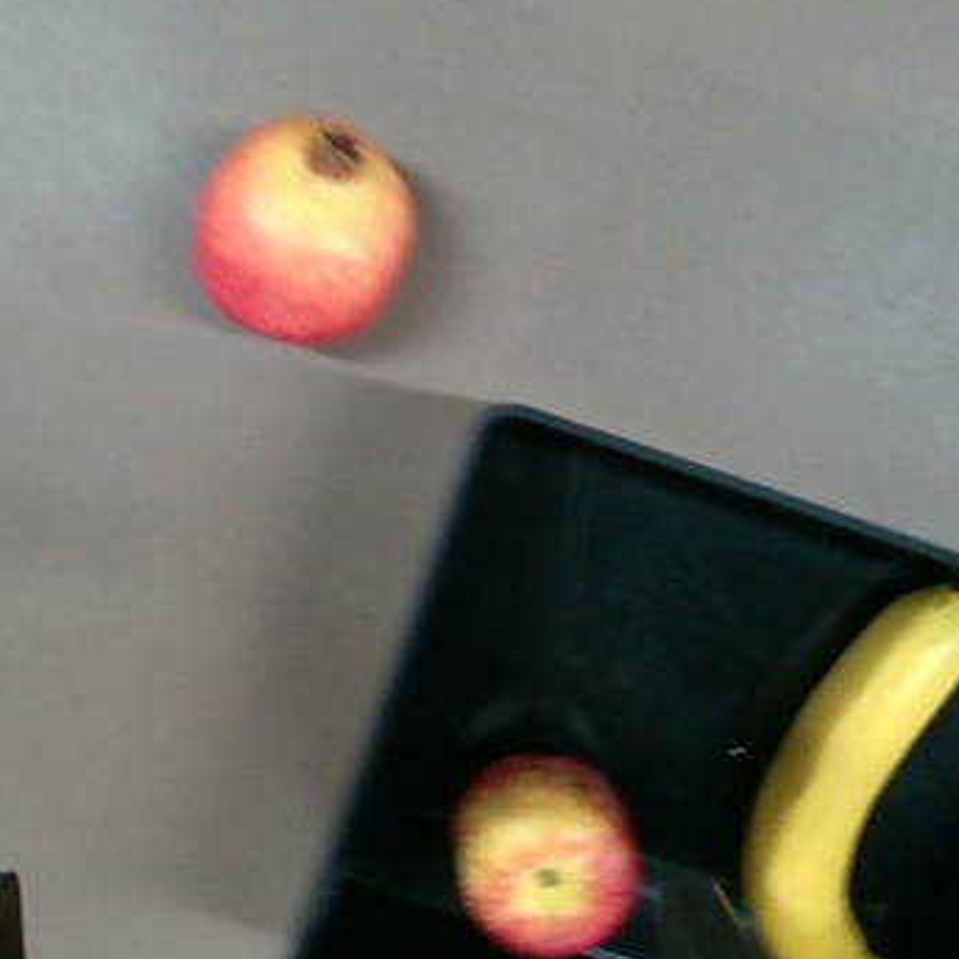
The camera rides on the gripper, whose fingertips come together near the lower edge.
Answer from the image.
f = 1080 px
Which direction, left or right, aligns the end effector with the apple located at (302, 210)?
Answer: left
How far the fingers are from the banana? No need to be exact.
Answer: 32 cm
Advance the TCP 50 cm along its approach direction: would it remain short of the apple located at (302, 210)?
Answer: no
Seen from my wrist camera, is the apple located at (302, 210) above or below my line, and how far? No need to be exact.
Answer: 15 cm up
